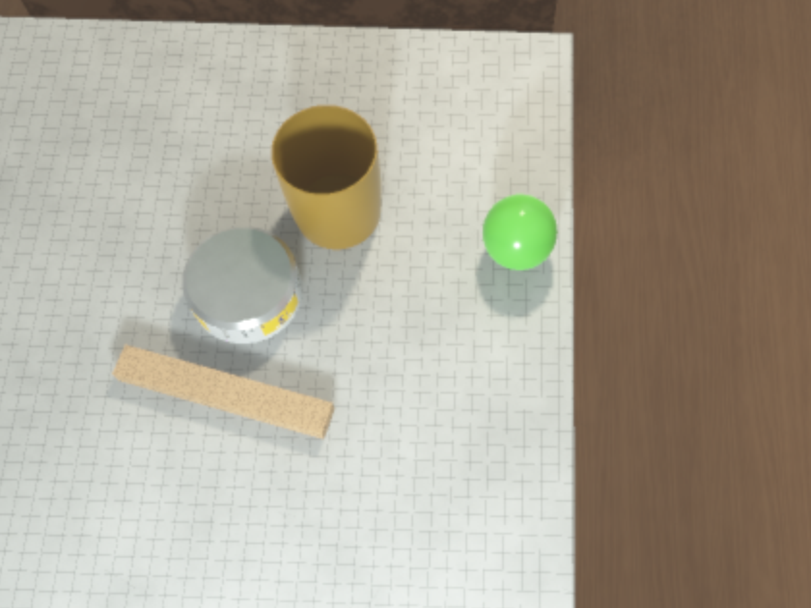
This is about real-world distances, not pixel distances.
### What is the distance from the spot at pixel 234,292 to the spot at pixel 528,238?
Around 218mm.

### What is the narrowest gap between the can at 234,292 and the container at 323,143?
Around 19mm.

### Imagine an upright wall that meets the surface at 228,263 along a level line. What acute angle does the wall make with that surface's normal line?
Around 0°.

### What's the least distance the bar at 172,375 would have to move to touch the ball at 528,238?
Around 162mm.

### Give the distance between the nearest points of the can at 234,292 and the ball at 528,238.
Around 141mm.

